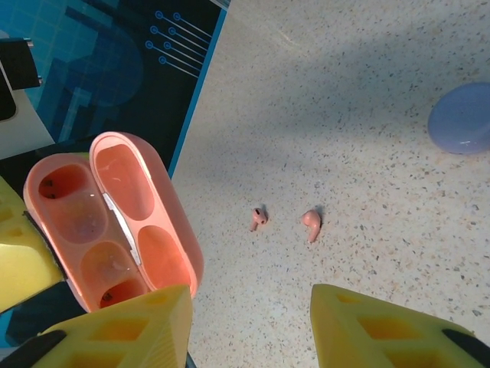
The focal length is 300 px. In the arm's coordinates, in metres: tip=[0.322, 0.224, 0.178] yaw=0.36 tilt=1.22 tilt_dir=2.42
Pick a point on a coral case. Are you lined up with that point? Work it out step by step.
Coral case: pixel (108, 222)
Where the gripper would land if it went straight down: (469, 324)
Error right in the image ≈ -0.036 m
Error up in the image ≈ 0.027 m
Image right, in the arm's axes = (cos(yaw), sin(yaw)) = (cos(0.36), sin(0.36)) = (0.936, 0.352)
Image up, in the arm's axes = (-sin(yaw), cos(yaw)) = (-0.352, 0.936)
Move = error right × image right + error up × image up = -0.036 × (0.936, 0.352) + 0.027 × (-0.352, 0.936) = (-0.043, 0.013) m
Target = tip + move = (0.322, 0.224) + (-0.043, 0.013) = (0.279, 0.237) m
Length of the move = √((-0.043)² + 0.013²) = 0.045 m
Lined up (within 0.02 m)? 0.045 ≥ 0.02, so no
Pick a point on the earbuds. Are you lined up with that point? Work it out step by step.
Earbuds: pixel (258, 218)
Where the gripper would land if it went straight down: (469, 324)
Error right in the image ≈ -0.185 m
Error up in the image ≈ 0.131 m
Image right, in the arm's axes = (cos(yaw), sin(yaw)) = (cos(0.36), sin(0.36)) = (0.936, 0.352)
Image up, in the arm's axes = (-sin(yaw), cos(yaw)) = (-0.352, 0.936)
Move = error right × image right + error up × image up = -0.185 × (0.936, 0.352) + 0.131 × (-0.352, 0.936) = (-0.219, 0.057) m
Target = tip + move = (0.322, 0.224) + (-0.219, 0.057) = (0.103, 0.281) m
Length of the move = √((-0.219)² + 0.057²) = 0.226 m
Lined up (within 0.02 m)? 0.226 ≥ 0.02, so no
